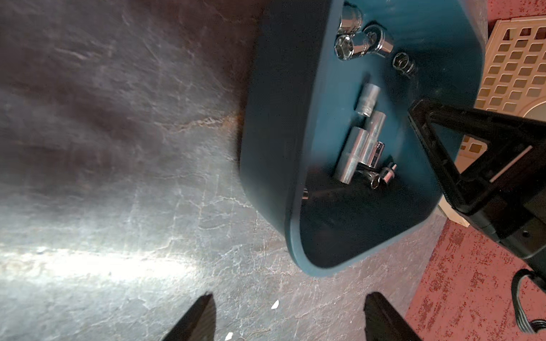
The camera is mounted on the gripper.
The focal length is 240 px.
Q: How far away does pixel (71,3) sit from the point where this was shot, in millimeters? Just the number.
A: 91
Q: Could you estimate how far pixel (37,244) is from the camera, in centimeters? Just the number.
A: 10.6
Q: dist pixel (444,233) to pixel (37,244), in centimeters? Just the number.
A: 85.7
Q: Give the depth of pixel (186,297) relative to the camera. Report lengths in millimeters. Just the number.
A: 161
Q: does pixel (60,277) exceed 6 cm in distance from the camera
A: yes
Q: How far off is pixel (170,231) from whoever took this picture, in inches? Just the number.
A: 5.5
